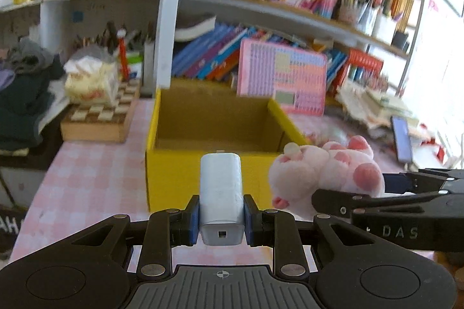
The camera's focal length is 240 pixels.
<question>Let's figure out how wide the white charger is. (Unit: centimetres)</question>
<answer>Around 2.5 centimeters across.</answer>
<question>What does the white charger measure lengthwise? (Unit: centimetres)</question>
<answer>5.6 centimeters, roughly.</answer>
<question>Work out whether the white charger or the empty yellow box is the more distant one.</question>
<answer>That's the empty yellow box.</answer>
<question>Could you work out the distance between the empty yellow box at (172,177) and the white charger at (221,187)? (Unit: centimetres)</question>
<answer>Roughly 18.5 centimeters in a straight line.</answer>
